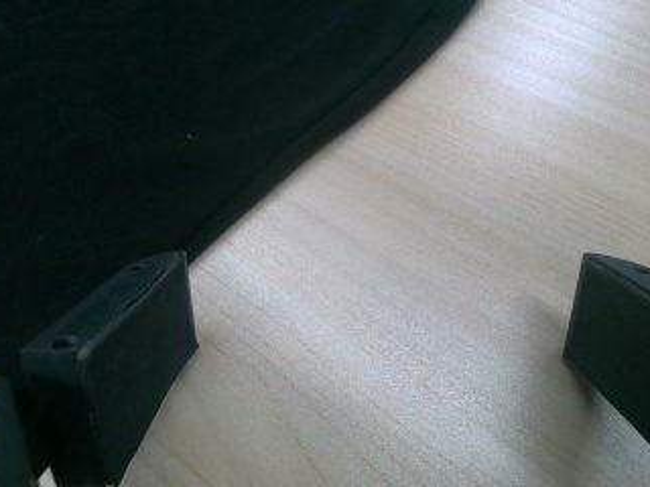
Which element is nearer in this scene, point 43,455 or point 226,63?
point 43,455

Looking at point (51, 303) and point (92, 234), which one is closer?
point (51, 303)

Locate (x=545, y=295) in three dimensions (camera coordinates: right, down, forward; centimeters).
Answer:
(5.5, 1.3, 10.9)

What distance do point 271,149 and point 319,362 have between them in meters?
0.064

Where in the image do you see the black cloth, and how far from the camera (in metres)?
(112, 132), 0.136 metres

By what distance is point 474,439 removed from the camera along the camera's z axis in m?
0.094

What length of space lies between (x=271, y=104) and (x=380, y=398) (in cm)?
9.4

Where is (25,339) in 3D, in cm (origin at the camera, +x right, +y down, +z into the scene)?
(-6.2, 2.0, 9.2)

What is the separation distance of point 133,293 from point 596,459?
0.099 meters

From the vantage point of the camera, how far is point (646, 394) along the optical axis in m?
0.069

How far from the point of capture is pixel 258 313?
4.25 inches

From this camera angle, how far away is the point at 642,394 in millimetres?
70

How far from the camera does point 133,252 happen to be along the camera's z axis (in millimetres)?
113

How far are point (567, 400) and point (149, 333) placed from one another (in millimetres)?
89

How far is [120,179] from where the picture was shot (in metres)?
0.127

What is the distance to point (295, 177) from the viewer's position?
0.127 meters

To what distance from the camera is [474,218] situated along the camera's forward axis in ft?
0.394

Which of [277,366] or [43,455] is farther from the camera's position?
[277,366]
